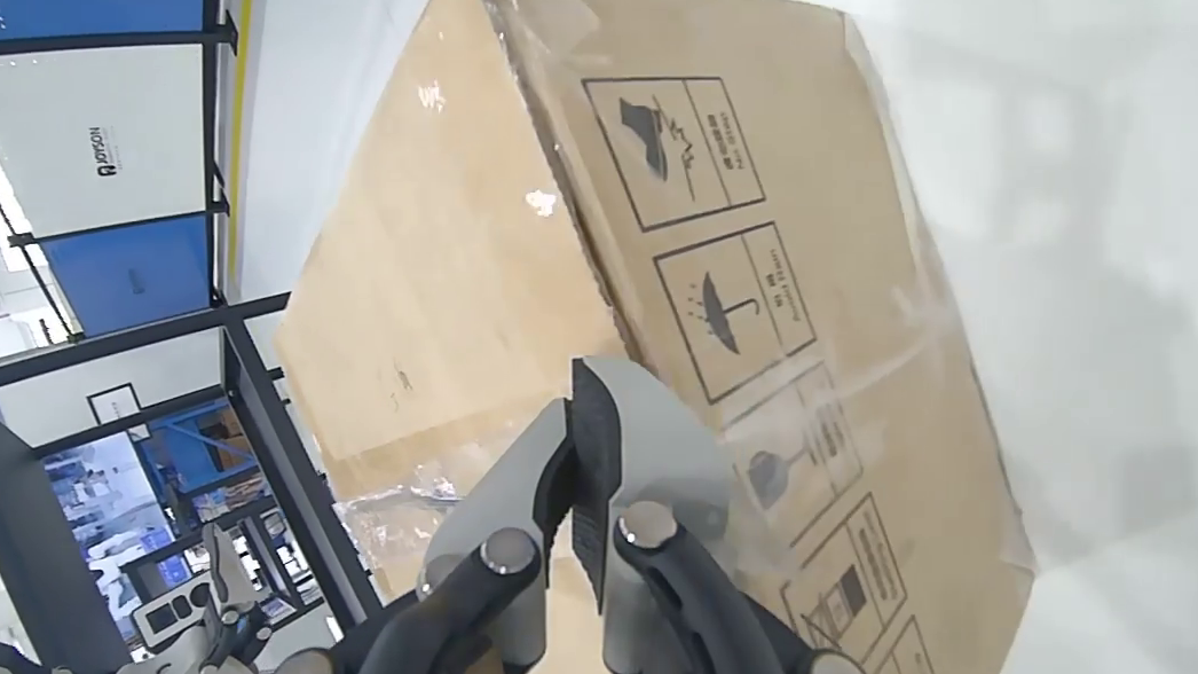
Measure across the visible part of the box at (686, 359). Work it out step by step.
True size ≈ 29.0 cm
Endpoints: (343, 188), (1022, 528)
Size in the image = sqrt((1022 - 343)^2 + (528 - 188)^2) = 759 px
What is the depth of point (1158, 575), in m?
0.19
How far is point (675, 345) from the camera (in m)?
0.12
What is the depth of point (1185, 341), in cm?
16.3
